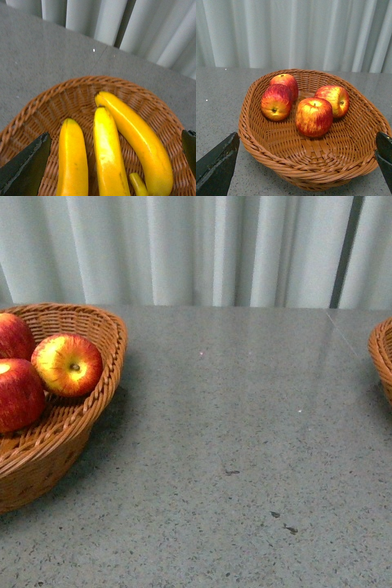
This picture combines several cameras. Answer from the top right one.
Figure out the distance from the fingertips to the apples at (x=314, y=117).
17.0 centimetres
